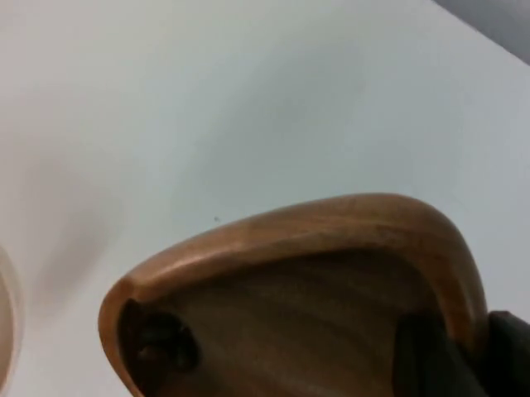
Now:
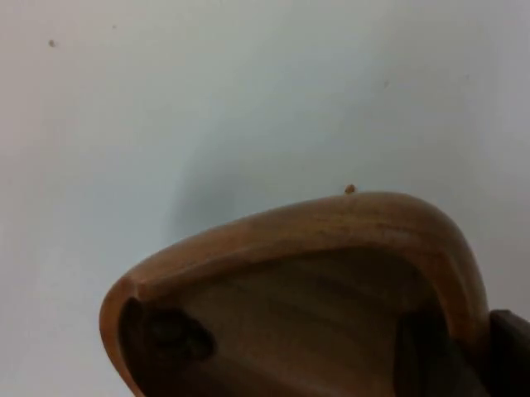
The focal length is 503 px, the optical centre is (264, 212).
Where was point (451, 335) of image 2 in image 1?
on the gripper
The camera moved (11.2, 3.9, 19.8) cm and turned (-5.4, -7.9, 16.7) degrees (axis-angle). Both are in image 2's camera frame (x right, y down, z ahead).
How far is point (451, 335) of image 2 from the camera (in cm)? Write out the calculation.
Same point in image 1: it moves with the camera, so can't triangulate
Depth ≈ 10.4 cm
